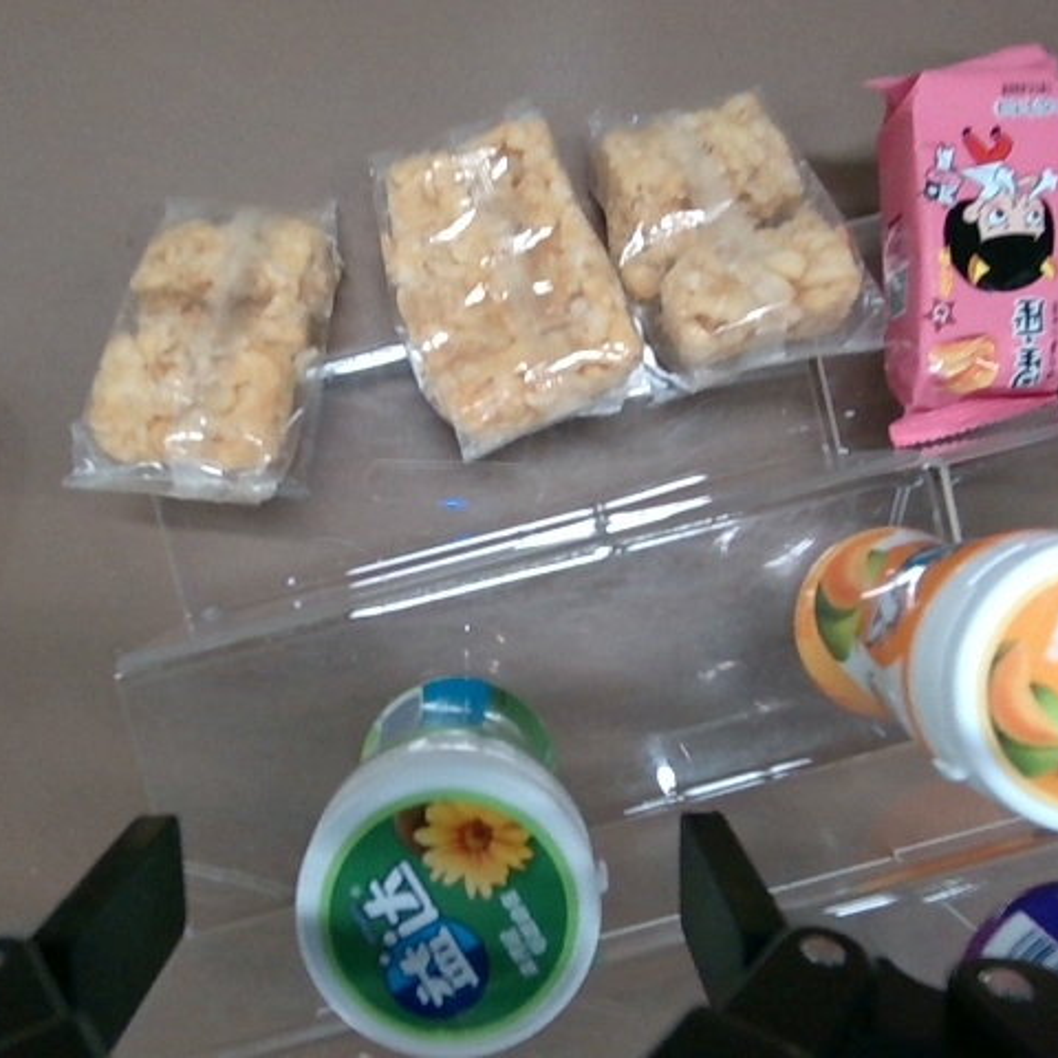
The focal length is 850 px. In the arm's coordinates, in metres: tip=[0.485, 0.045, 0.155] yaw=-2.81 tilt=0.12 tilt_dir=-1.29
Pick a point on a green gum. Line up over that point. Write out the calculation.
Green gum: at (446, 891)
Going straight down, the gripper lands at: (439, 822)
Gap right in the image ~ 0.002 m
Gap up in the image ~ -0.010 m
Image right, in the arm's axes = (cos(yaw), sin(yaw)) = (cos(-2.81), sin(-2.81)) = (-0.946, -0.326)
Image up, in the arm's axes = (-sin(yaw), cos(yaw)) = (0.326, -0.946)
Move = gap right * image right + gap up * image up = 0.002 * (-0.946, -0.326) + (-0.010) * (0.326, -0.946) = (-0.005, 0.009) m
Goal = tip + move = (0.485, 0.045) + (-0.005, 0.009) = (0.480, 0.054) m
Length of the move = sqrt((-0.005)**2 + 0.009**2) = 0.010 m
Already lined up (within 0.02 m)? 0.010 < 0.02, so yes
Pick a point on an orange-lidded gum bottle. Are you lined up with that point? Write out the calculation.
Orange-lidded gum bottle: at (1056, 673)
Going straight down, the gripper lands at: (439, 822)
Gap right in the image ~ 0.111 m
Gap up in the image ~ 0.026 m
Image right, in the arm's axes = (cos(yaw), sin(yaw)) = (cos(-2.81), sin(-2.81)) = (-0.946, -0.326)
Image up, in the arm's axes = (-sin(yaw), cos(yaw)) = (0.326, -0.946)
Move = gap right * image right + gap up * image up = 0.111 * (-0.946, -0.326) + 0.026 * (0.326, -0.946) = (-0.097, -0.061) m
Goal = tip + move = (0.485, 0.045) + (-0.097, -0.061) = (0.388, -0.016) m
Length of the move = sqrt((-0.097)**2 + (-0.061)**2) = 0.115 m
Lined up (within 0.02 m)? 0.115 >= 0.02, so no
